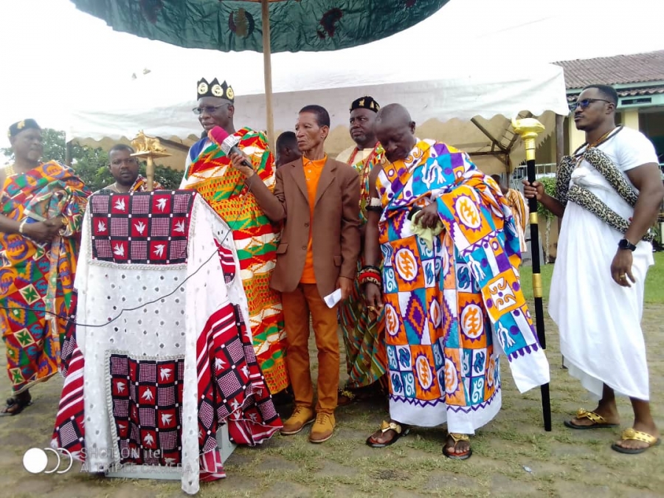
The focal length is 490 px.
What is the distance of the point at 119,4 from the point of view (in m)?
4.23

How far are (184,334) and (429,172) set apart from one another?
1605 millimetres

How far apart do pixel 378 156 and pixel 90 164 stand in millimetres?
12572

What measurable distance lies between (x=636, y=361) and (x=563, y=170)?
1232 millimetres

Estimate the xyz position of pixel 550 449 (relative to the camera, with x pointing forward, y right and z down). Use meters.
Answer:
(2.73, 1.23, 1.13)

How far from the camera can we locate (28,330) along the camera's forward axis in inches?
147

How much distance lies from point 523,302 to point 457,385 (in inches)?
23.3

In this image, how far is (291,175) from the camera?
10.5ft

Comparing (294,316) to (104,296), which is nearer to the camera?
(104,296)

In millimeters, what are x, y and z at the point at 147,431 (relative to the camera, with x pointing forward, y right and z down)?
(2520, -956, 946)

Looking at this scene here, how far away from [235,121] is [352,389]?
3298 millimetres

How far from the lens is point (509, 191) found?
4398 mm

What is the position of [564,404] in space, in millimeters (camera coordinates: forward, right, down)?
(3414, 1633, 1095)

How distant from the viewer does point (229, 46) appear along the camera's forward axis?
533cm

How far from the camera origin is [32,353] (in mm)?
3740

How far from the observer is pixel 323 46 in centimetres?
533

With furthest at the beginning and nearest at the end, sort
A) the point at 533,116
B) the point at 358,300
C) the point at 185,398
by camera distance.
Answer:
the point at 533,116 → the point at 358,300 → the point at 185,398

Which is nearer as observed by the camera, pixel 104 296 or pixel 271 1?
pixel 104 296

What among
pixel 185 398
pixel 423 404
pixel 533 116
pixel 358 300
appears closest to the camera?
pixel 185 398

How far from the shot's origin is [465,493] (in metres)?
2.32

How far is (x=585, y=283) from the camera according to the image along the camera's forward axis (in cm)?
281

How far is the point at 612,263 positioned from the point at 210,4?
13.7 ft

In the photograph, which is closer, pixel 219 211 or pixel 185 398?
pixel 185 398
